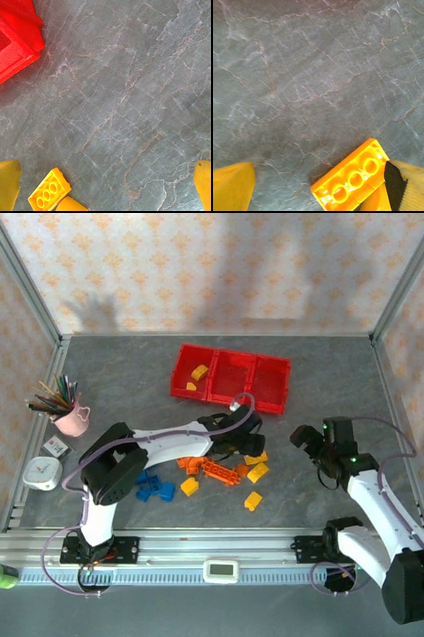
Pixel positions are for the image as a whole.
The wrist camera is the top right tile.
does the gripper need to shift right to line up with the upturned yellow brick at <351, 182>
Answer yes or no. Yes
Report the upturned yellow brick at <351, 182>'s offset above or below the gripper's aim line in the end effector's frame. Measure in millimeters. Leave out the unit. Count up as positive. -39
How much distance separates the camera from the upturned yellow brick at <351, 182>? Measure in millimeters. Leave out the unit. 133
